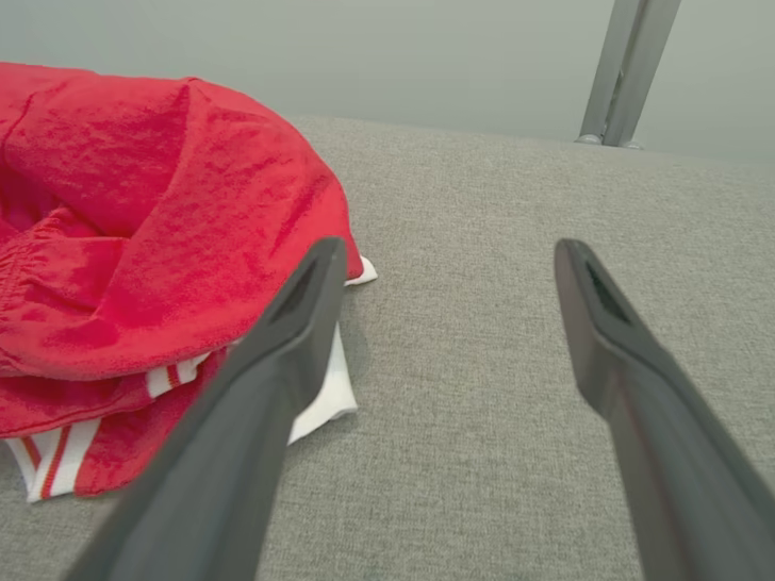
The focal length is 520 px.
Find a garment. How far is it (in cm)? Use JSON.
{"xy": [72, 222], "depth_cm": 19.9}
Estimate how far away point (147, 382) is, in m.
0.181
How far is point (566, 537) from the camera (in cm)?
18.5
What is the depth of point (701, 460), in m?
0.064
